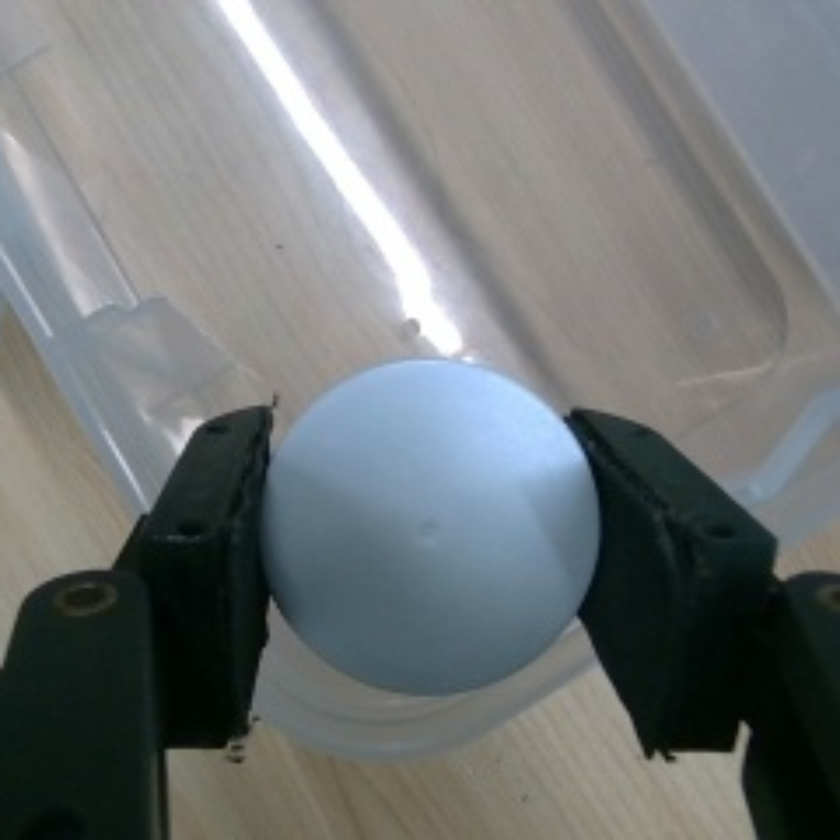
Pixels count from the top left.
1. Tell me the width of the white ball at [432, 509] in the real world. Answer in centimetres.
3.9 centimetres.
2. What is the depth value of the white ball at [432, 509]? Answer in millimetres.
84 millimetres.
